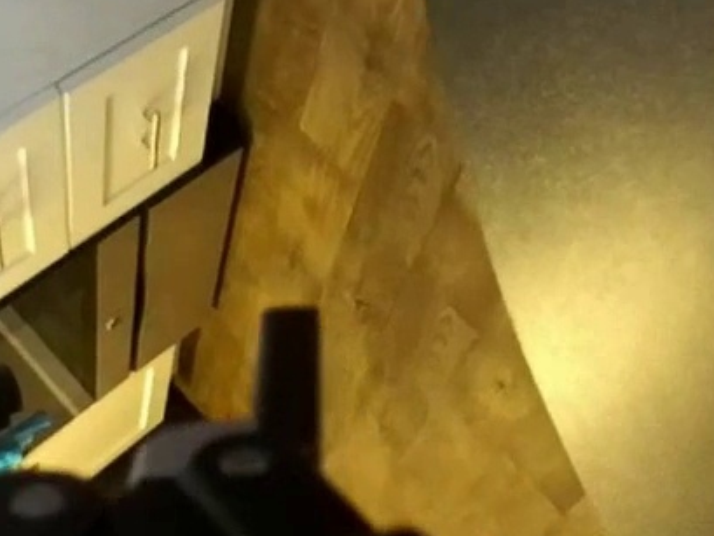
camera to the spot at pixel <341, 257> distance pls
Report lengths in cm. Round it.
261 cm.
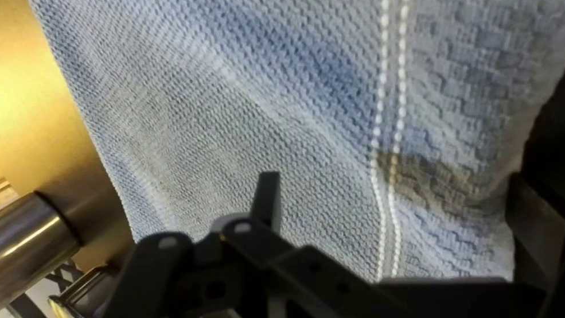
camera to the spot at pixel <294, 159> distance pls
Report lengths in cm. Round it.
23 cm.
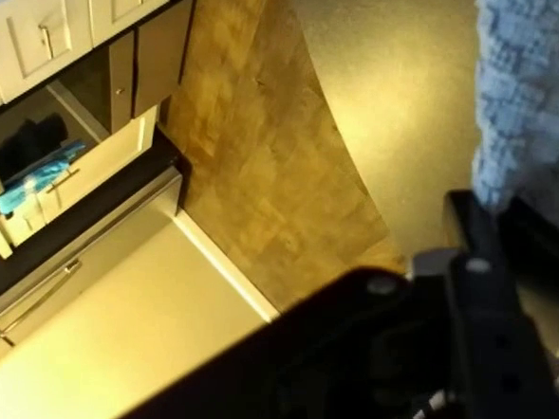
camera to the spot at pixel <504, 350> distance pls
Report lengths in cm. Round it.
9 cm.
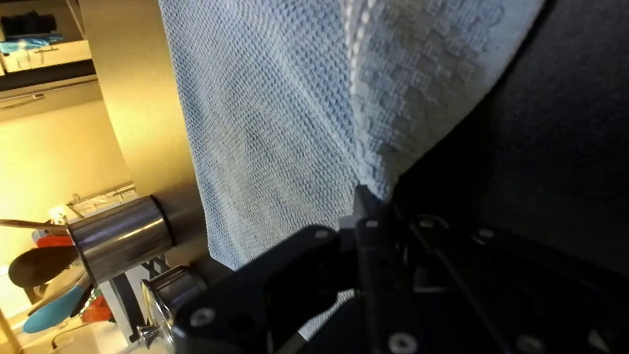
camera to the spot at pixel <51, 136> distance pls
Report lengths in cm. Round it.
281 cm.
